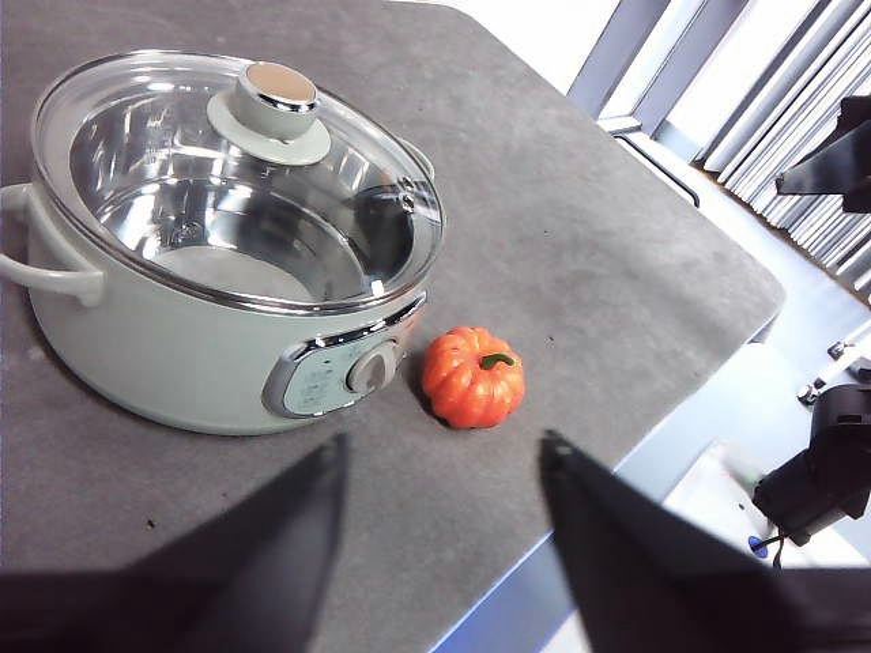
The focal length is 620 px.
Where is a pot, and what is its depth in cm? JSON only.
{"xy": [204, 328], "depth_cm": 31.4}
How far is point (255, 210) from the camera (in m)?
0.483
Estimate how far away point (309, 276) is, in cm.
50.0
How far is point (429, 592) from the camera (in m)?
0.388
